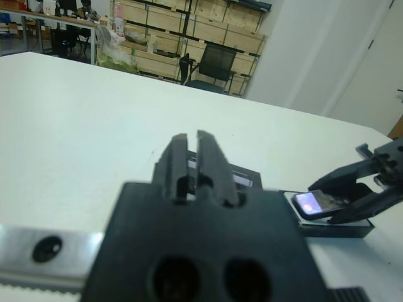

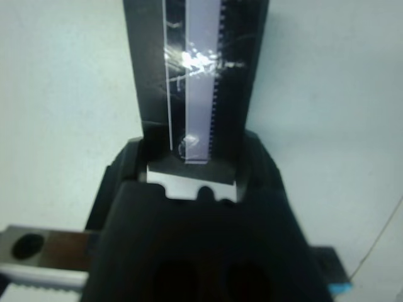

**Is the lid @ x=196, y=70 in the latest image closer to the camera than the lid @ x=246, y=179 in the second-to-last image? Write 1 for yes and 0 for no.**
1

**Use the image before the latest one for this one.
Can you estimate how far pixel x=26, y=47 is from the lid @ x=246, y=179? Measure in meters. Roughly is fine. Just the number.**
3.8

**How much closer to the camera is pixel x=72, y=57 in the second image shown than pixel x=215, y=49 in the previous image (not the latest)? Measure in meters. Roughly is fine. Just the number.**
2.1

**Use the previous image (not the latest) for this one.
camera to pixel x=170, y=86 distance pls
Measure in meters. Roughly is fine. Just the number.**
0.6

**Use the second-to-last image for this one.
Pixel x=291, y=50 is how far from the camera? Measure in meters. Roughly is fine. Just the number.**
2.3

